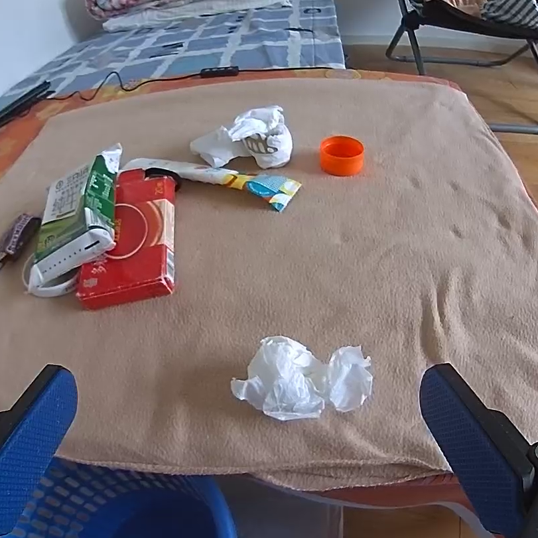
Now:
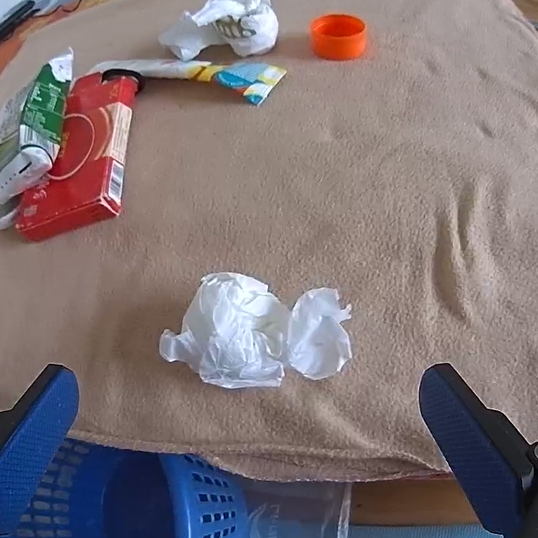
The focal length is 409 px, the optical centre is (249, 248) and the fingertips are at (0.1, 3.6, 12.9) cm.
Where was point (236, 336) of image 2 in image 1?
[293, 378]
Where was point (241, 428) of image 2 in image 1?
[289, 452]
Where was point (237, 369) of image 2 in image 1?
[292, 404]
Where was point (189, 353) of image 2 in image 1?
[256, 393]
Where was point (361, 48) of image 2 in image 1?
[359, 167]
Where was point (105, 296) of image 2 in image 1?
[165, 358]
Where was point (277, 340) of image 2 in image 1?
[321, 382]
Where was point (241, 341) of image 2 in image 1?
[297, 382]
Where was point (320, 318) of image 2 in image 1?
[350, 365]
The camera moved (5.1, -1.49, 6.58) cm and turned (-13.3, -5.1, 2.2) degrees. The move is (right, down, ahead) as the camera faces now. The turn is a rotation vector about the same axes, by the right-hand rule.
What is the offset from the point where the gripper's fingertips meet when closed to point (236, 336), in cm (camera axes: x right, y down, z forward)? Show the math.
Same point in image 1: (293, 378)
Lens distortion: small
Without the rotation = (293, 378) rotated by (13.3, 5.1, -2.2) degrees = (331, 278)
Shift in x = 331 − 236 = 95 px
Pixels from centre = 331 − 249 = 82 px
Depth = (focal length × move right − pixels from centre × move ahead) ÷ shift = (409 × 5.1 − 82 × 6.58) ÷ 95 = (2085.9 − 539.56) ÷ 95 = 1546.34 ÷ 95 = 16.3 cm
Right of the camera = (x − centre x) × depth ÷ focal length = (236 − 249) × 16.3 ÷ 409 = -0.5 cm
Down from the camera = (y − centre y) × depth ÷ focal length = (336 − 248) × 16.3 ÷ 409 = 3.5 cm
Offset = (right, down, depth) − fingertips = (-0.5, 3.5, 16.3) − (0.1, 3.6, 12.9) = (-0.6, -0.1, 3.4) cm
Between the fingers? no
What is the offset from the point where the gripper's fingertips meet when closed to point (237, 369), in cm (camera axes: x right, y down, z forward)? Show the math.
Same point in image 1: (292, 404)
Lens distortion: small
Without the rotation = (292, 404) rotated by (13.3, 5.1, -2.2) degrees = (330, 301)
Shift in x = 330 − 237 = 93 px
Pixels from centre = 330 − 249 = 81 px
Depth = (focal length × move right − pixels from centre × move ahead) ÷ shift = (409 × 5.1 − 81 × 6.58) ÷ 93 = (2085.9 − 532.98) ÷ 93 = 1552.92 ÷ 93 = 16.7 cm
Right of the camera ≈ -0.5 cm
Down from the camera ≈ 5.2 cm
Offset = (right, down, depth) − fingertips = (-0.5, 5.2, 16.7) − (0.1, 3.6, 12.9) = (-0.6, 1.6, 3.8) cm
Between the fingers? no
